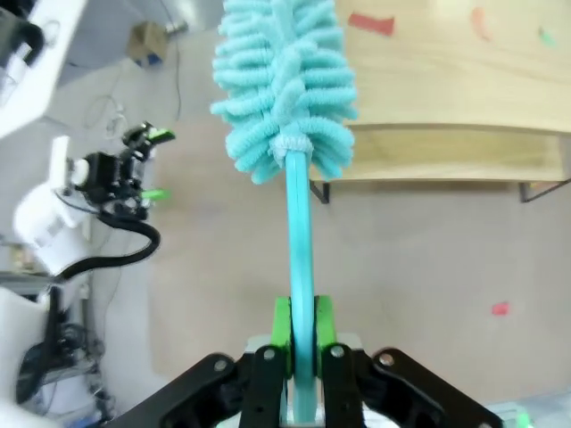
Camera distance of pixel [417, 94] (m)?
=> 0.240 m or so.
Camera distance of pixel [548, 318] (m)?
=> 0.451 m or so.
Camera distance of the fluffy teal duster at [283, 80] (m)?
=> 0.119 m or so.
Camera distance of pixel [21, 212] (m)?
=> 0.415 m or so.
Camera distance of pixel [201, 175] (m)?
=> 0.678 m or so.
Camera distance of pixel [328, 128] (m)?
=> 0.125 m or so.
